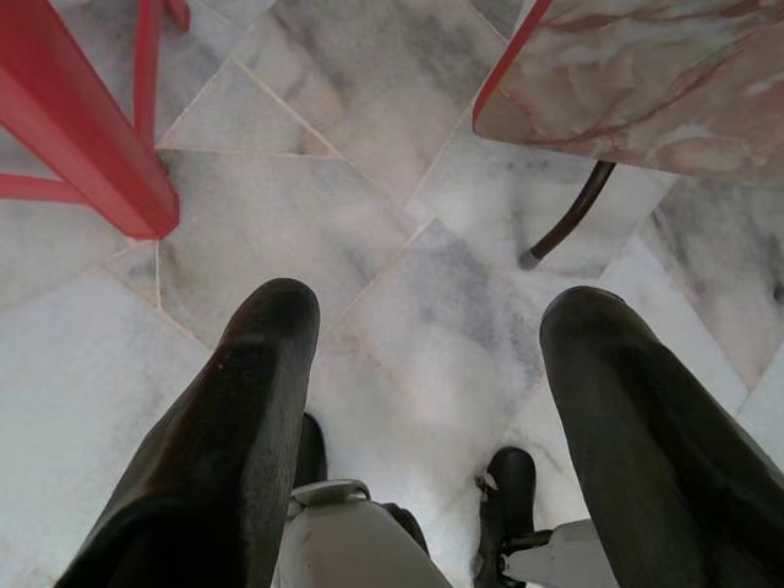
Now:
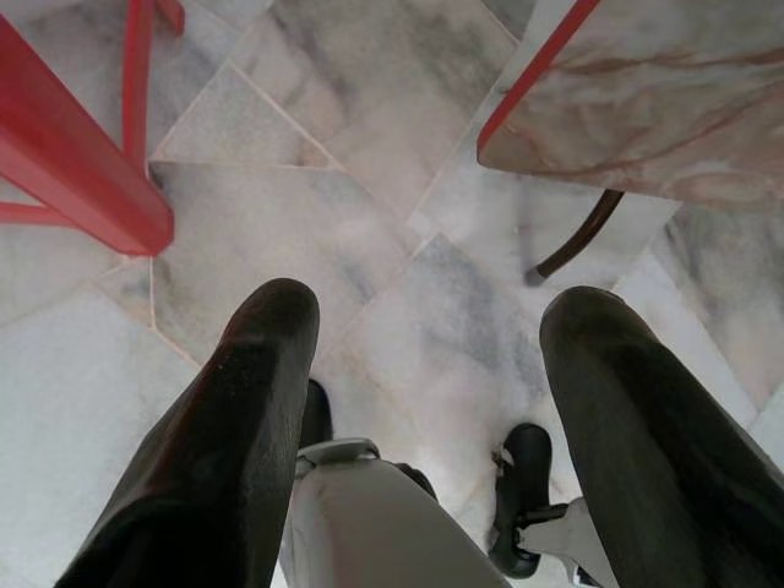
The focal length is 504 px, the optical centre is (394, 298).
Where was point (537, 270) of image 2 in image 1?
[531, 252]
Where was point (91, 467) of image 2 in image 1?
[96, 445]
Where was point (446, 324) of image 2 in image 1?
[444, 305]
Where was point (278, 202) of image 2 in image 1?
[280, 189]
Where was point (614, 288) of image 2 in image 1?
[606, 274]
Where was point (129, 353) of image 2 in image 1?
[134, 333]
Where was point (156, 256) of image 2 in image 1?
[162, 239]
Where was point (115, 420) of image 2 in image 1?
[121, 399]
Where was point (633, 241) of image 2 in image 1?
[622, 227]
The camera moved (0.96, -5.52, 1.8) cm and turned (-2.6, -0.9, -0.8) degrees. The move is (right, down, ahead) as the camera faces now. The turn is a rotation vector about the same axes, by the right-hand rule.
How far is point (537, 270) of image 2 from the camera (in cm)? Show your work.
Match in image 1: (531, 252)
Lens distortion: small
Corrected for the turn = (531, 252) rotated by (2.6, 0.9, 0.8) degrees = (541, 231)
Disparity in y = 231 - 270 = -39 px
Pixels from centre = 231 - 298 = -67 px
Depth = (focal length * move down - pixels from centre * move ahead) / disparity = (504 * (-5.52) - (-67) * 1.8) / (-39) = (-2782.08 - (-120.6)) / (-39) = -2661.48 / (-39) = 68.2 cm
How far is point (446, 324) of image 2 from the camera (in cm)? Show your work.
Match in image 1: (444, 305)
Lens distortion: small
Corrected for the turn = (444, 305) rotated by (2.6, 0.9, 0.8) degrees = (452, 283)
Disparity in y = 283 - 324 = -41 px
Pixels from centre = 283 - 298 = -15 px
Depth = (focal length * move down - pixels from centre * move ahead) / disparity = (504 * (-5.52) - (-15) * 1.8) / (-41) = (-2782.08 - (-27)) / (-41) = -2755.08 / (-41) = 67.2 cm
